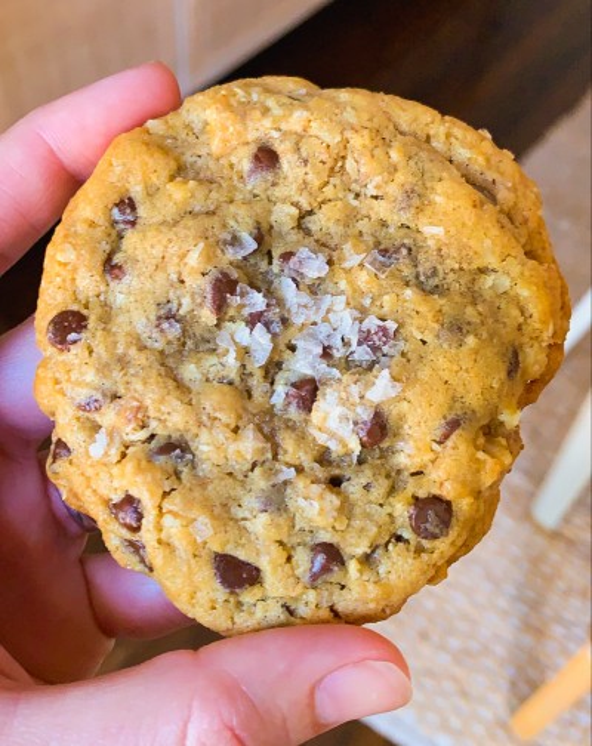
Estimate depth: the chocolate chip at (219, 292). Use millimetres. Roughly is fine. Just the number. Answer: 210
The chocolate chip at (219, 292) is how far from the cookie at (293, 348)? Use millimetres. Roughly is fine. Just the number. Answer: 15
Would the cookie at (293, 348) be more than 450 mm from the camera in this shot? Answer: nope
